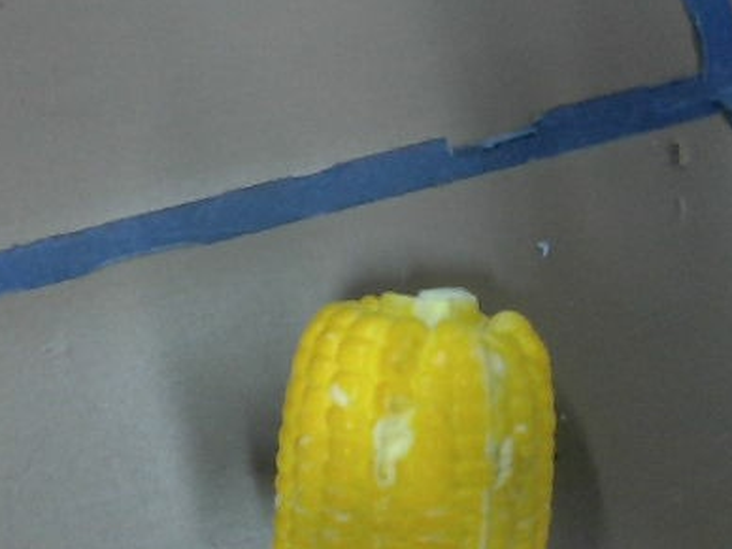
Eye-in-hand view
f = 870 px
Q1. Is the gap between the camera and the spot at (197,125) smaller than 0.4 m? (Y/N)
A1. Y

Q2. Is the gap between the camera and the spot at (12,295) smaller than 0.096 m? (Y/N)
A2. N

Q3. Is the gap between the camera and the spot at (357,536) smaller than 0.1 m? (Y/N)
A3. N

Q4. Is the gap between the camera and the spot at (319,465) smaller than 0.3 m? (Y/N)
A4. Y

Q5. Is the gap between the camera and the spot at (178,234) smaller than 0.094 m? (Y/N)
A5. N

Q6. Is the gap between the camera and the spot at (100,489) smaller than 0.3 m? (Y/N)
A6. Y

